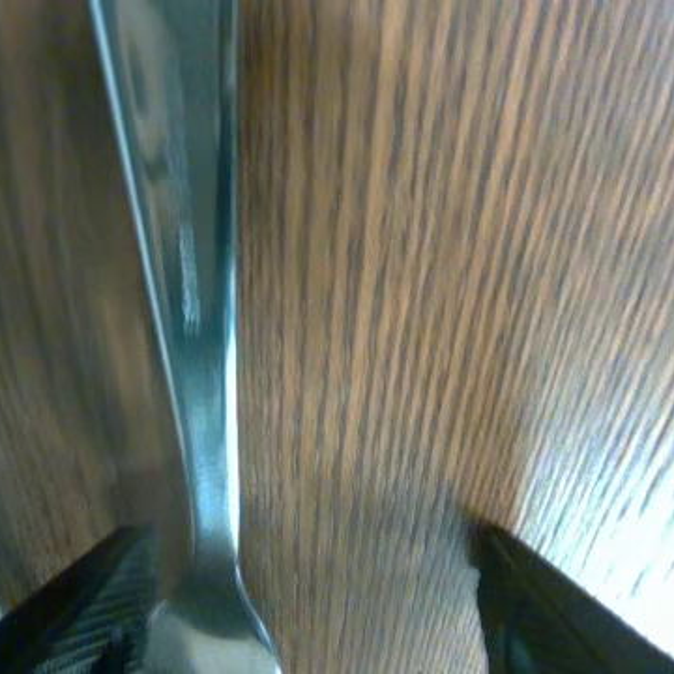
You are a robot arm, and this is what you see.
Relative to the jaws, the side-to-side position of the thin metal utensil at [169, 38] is 1.4 centimeters to the left.
